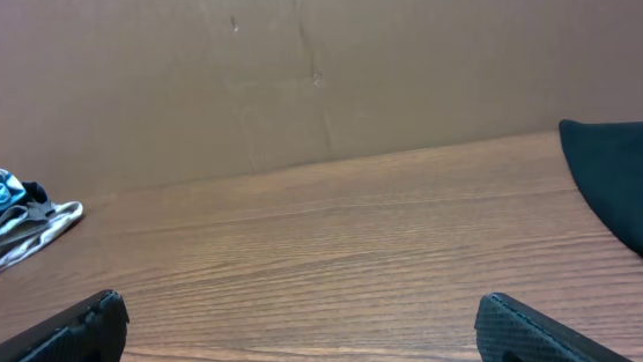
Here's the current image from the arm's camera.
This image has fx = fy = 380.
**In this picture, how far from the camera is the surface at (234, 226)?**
20.6 in

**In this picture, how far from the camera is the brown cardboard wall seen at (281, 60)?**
23.0 in

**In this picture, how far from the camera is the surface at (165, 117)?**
25.5 in

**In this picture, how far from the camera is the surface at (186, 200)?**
25.0 in

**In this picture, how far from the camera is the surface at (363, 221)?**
18.4 in

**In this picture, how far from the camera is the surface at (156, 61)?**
23.7 in

